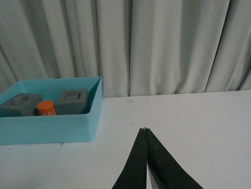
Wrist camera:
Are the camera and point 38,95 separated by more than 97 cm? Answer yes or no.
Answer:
no
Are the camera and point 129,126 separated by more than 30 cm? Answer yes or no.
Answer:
yes
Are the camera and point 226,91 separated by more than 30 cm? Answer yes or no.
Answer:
yes
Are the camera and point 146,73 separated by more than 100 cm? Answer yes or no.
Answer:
no
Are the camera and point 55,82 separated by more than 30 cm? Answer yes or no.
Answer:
yes
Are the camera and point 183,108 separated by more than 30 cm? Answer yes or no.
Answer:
yes
